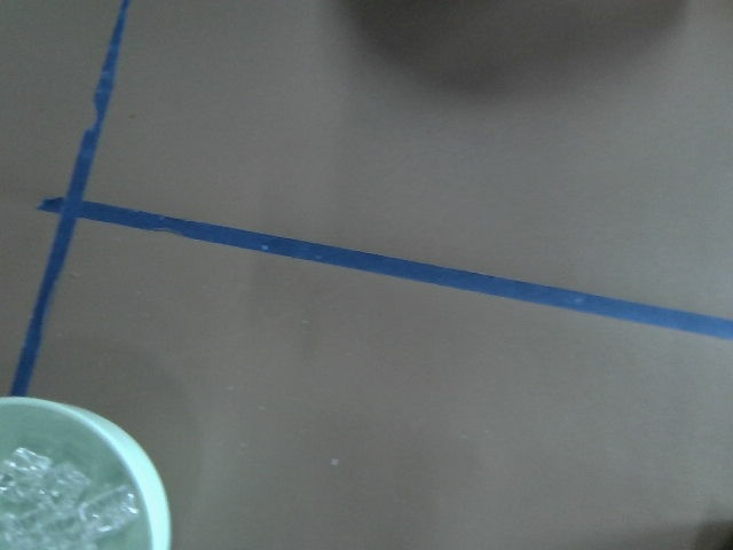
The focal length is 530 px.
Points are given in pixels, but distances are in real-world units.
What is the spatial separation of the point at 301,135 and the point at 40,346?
7.74 inches

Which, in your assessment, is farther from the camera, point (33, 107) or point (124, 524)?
point (33, 107)

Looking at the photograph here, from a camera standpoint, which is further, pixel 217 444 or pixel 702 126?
pixel 702 126

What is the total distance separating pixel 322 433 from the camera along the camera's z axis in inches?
12.25

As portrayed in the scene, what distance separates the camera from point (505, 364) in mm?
318

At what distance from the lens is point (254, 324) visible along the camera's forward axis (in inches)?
12.35

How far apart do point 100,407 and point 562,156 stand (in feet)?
1.033

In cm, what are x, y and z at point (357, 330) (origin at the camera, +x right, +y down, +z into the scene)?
(-0.6, 3.4, 31.6)

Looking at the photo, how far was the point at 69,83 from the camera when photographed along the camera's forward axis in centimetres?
31.9

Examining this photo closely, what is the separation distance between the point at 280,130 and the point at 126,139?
9.2 centimetres

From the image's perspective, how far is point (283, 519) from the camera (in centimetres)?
30.7

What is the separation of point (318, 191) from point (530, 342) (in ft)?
0.515

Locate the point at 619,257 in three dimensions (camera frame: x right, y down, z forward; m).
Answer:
(0.155, -0.010, 0.326)

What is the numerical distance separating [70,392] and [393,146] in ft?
0.785

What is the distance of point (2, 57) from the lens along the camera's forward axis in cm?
31.8

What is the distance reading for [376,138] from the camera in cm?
32.4

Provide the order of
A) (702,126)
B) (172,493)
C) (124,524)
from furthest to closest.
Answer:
(702,126) > (172,493) > (124,524)

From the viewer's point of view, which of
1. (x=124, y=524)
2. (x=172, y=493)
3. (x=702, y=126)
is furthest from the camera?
(x=702, y=126)

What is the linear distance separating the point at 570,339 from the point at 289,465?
0.604 feet

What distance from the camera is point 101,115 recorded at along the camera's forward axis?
0.318 m

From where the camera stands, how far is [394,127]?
0.325m

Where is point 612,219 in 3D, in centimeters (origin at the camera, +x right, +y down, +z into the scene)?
(15.1, -3.3, 32.7)

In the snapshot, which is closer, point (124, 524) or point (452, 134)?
point (124, 524)
